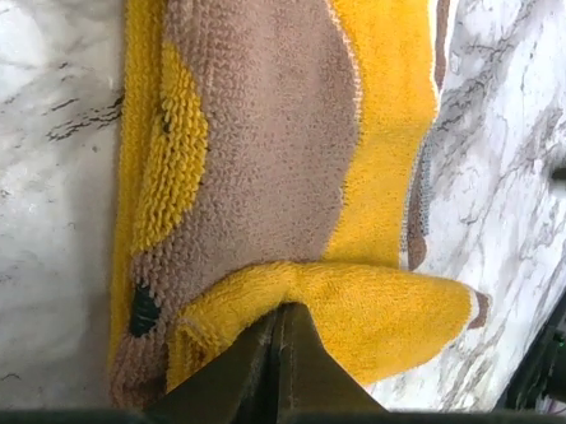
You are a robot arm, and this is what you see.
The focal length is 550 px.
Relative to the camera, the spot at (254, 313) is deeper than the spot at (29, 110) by 1.3 in.
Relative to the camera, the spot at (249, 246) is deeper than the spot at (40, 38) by 1.4 in.
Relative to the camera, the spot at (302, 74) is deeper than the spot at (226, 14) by 1.0 in.
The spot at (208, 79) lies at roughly 4.4 in from the camera.
